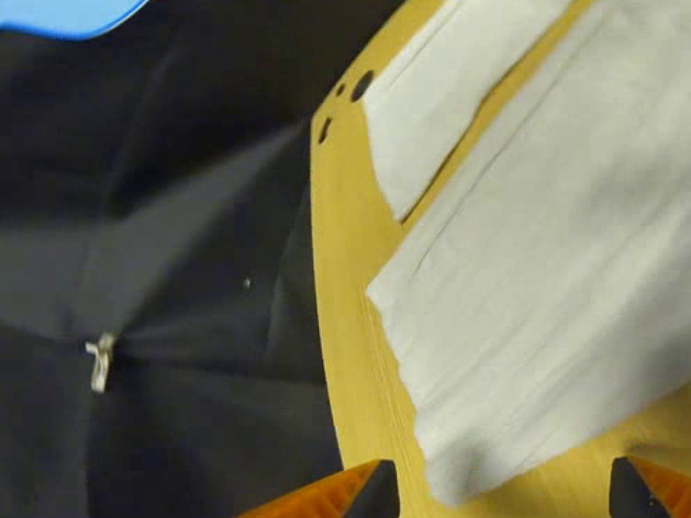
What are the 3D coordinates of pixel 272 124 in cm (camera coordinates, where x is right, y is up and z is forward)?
(-13.1, 24.2, 69.6)

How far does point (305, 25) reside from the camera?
558 mm

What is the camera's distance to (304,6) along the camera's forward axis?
20.75 inches

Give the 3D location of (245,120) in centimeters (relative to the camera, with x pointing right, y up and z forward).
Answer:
(-17.1, 24.1, 66.7)

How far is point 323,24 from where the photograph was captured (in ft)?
1.85

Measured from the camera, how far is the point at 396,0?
0.55m

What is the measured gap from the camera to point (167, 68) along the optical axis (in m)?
0.53

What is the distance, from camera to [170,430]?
599mm

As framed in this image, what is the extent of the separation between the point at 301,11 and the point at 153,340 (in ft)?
1.97

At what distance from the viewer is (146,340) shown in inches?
27.10

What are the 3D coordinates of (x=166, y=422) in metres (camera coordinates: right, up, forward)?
(-0.296, -0.268, 0.607)

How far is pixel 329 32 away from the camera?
57.8 cm

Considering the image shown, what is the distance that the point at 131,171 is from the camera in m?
0.64
